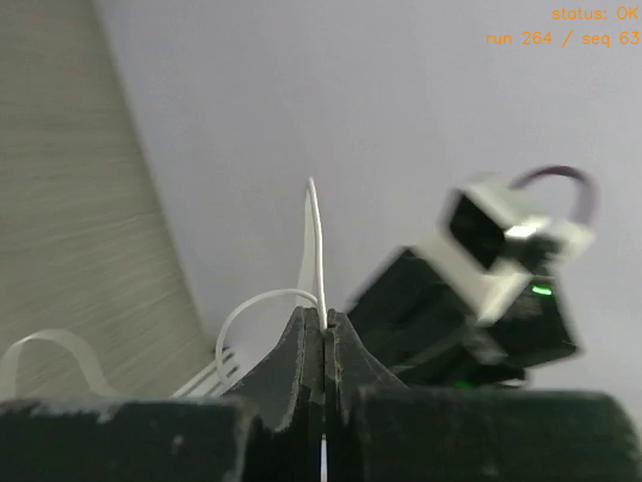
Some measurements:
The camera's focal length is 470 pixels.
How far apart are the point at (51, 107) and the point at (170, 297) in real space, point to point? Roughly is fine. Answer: 34 centimeters
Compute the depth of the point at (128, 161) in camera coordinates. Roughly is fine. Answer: 80 centimeters
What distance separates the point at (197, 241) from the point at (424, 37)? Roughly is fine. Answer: 53 centimeters
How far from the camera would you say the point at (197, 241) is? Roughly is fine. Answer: 90 centimeters
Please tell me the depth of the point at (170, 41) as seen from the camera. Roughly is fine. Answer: 85 centimeters
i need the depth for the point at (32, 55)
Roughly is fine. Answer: 67 centimeters
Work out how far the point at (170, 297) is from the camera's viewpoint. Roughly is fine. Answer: 82 centimeters
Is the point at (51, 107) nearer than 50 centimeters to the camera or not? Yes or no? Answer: no
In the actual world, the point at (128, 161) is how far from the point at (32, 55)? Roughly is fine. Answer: 20 centimeters
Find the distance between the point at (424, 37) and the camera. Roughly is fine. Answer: 72 centimeters
